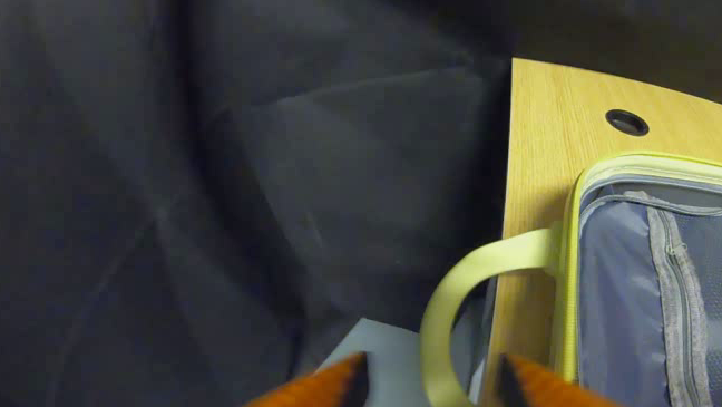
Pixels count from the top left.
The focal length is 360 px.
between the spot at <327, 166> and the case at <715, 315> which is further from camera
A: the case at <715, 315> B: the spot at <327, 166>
B
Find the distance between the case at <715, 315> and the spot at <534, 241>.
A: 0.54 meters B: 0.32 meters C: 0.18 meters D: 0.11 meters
C
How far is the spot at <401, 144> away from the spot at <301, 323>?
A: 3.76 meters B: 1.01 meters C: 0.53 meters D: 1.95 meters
C
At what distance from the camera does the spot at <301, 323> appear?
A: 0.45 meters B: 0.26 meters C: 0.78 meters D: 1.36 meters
C
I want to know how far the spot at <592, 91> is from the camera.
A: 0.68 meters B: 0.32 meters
B
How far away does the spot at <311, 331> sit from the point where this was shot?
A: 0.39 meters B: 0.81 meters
B
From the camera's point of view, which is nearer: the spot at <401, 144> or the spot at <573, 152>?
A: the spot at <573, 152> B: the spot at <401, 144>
A
